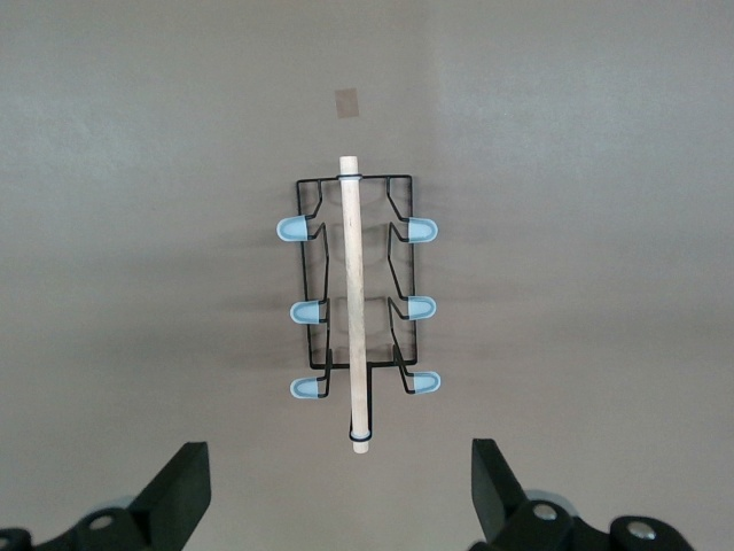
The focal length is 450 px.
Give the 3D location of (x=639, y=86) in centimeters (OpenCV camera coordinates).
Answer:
(29.5, -21.3, 48.3)

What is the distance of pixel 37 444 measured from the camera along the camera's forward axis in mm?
568

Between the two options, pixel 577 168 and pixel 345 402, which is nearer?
pixel 577 168

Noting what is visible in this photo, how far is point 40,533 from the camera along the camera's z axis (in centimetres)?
59.5

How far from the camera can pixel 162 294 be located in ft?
1.735

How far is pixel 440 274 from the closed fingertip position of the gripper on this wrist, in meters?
0.380

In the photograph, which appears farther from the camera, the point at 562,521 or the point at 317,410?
the point at 317,410

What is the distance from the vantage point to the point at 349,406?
0.561 m

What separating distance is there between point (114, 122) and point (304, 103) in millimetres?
212

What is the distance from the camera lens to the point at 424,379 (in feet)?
1.444

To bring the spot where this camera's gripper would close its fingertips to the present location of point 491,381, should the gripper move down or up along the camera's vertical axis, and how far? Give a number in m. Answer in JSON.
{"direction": "down", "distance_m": 0.064}

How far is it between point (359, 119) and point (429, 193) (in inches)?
4.42

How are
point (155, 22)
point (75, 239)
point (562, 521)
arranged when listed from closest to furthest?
point (562, 521) < point (155, 22) < point (75, 239)

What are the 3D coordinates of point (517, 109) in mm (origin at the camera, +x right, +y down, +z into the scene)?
(162, -188, 488)

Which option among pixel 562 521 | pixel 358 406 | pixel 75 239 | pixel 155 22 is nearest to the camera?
pixel 562 521

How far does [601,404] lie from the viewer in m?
0.562

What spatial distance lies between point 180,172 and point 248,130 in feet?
0.299

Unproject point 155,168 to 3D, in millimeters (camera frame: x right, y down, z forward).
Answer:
(-243, -127, 498)

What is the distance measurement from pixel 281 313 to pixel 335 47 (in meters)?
0.304

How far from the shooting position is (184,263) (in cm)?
52.1

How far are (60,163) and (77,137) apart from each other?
0.120 feet

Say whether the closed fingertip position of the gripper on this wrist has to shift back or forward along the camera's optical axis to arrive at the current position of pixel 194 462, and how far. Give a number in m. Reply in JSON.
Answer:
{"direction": "back", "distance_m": 0.027}

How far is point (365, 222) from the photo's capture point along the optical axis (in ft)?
1.684

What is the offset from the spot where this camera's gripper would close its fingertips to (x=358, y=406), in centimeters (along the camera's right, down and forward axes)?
(0.0, 4.7, 22.0)

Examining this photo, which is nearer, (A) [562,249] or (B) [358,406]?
(B) [358,406]

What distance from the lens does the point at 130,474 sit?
22.78 inches

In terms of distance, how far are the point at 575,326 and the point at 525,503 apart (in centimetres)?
47.9
